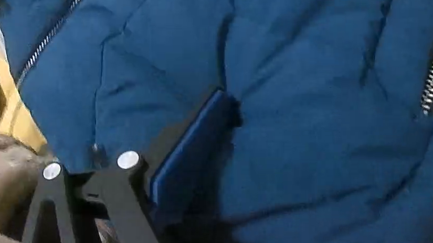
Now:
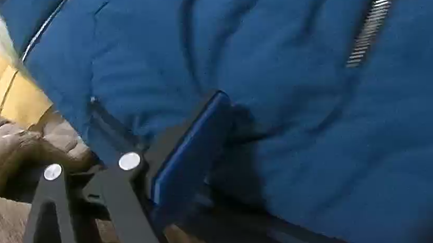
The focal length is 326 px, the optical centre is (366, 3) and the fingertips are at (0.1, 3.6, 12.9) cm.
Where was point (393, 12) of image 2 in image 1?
out of view
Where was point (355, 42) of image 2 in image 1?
[429, 81]
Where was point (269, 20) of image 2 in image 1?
[319, 54]
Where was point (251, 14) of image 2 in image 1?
[298, 45]
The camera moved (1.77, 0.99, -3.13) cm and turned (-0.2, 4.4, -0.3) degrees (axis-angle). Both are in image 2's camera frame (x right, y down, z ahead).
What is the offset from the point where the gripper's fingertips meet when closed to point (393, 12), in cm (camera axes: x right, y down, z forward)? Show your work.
Same point in image 1: out of view, so can't triangulate
Estimated depth ≈ 15.0 cm
Right of the camera = (x − centre x) × depth ÷ focal length = (393 − 366) × 15.0 ÷ 326 = 1.2 cm
Down from the camera = (y − centre y) × depth ÷ focal length = (12 − 3) × 15.0 ÷ 326 = 0.4 cm
Offset = (right, down, depth) − fingertips = (1.2, 0.4, 15.0) − (0.1, 3.6, 12.9) = (1.1, -3.2, 2.1) cm
Is that point where the fingertips would close? no
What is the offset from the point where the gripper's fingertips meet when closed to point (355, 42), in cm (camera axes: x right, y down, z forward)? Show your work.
Same point in image 1: (429, 81)
Lens distortion: small
Corrected for the turn = (429, 81) rotated by (0.2, -4.4, 0.3) degrees = (403, 79)
Parallax in x = 403 − 355 = 48 px
Pixels from centre = 403 − 366 = 37 px
Depth = (focal length × move right − pixels from centre × move ahead) ÷ parallax = (326 × 1.77 − 37 × (-3.13)) ÷ 48 = (577.02 − (-115.81)) ÷ 48 = 692.83 ÷ 48 = 14.4 cm
Right of the camera = (x − centre x) × depth ÷ focal length = (355 − 366) × 14.4 ÷ 326 = -0.5 cm
Down from the camera = (y − centre y) × depth ÷ focal length = (42 − 3) × 14.4 ÷ 326 = 1.7 cm
Offset = (right, down, depth) − fingertips = (-0.5, 1.7, 14.4) − (0.1, 3.6, 12.9) = (-0.6, -1.9, 1.5) cm
Is that point where the fingertips would close? no
